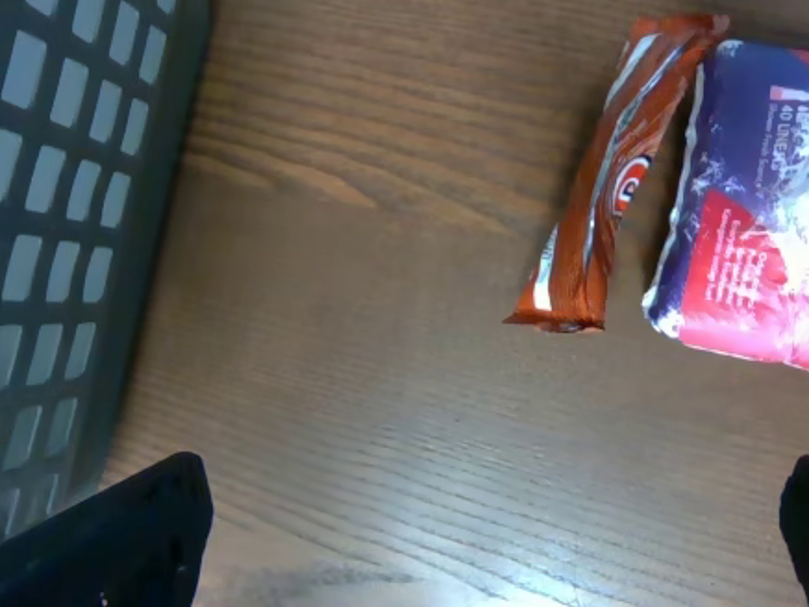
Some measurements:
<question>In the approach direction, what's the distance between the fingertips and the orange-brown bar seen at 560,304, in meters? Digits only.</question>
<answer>0.165</answer>
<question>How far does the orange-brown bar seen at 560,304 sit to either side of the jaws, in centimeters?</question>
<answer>3.0 right</answer>
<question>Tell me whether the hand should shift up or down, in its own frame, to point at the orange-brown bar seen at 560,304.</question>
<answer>down</answer>
